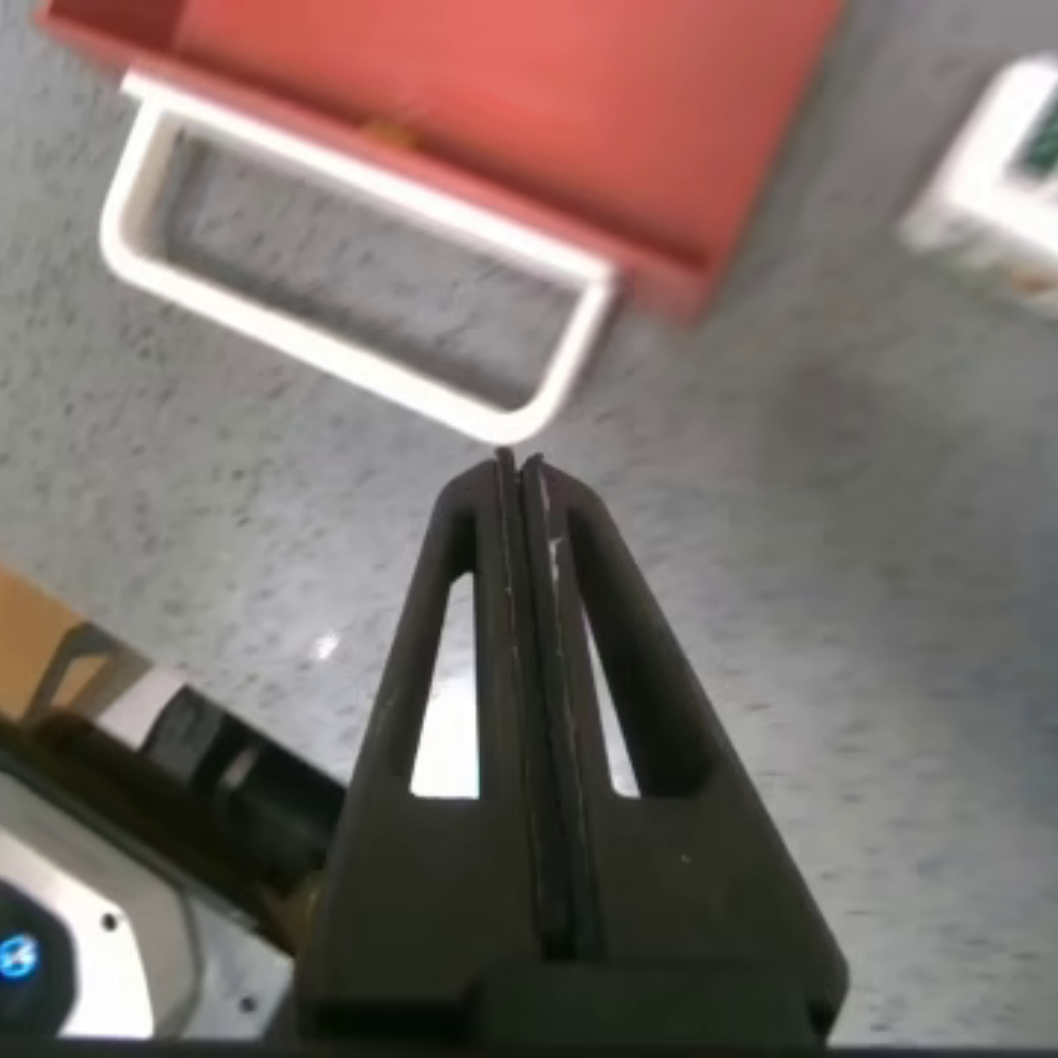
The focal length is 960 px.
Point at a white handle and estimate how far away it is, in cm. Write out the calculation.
Pixel: (174, 113)
Edge pixels: (118, 172), (579, 364)
Size in the image = sqrt((579 - 118)**2 + (364 - 172)**2) = 499 px
Actual size ~ 15.8 cm
Distance = focal length * actual size / size in the image = 960 * 15.8 / 499 = 30.4 cm
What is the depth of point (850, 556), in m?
0.28
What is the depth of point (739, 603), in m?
0.29
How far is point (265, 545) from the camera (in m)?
0.32
